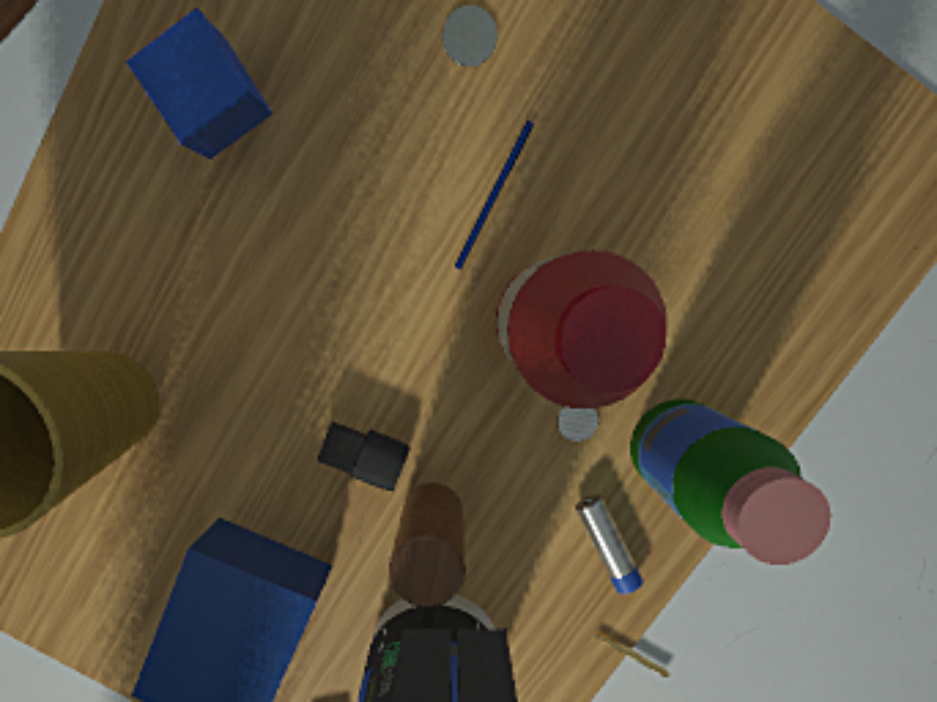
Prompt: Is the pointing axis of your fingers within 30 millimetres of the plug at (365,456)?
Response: Nope.

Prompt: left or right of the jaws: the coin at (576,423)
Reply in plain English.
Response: The coin at (576,423) lies to the gripper's right.

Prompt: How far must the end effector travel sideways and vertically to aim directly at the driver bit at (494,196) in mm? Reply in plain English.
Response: In the plane at right angles to the fingers, the tool must move to align with the driver bit at (494,196) by 18 millimetres right and 94 millimetres up.

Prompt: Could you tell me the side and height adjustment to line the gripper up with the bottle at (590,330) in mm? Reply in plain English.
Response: Aligning the claw with the bottle at (590,330) in the gripper frame takes 39 millimetres right and 44 millimetres up.

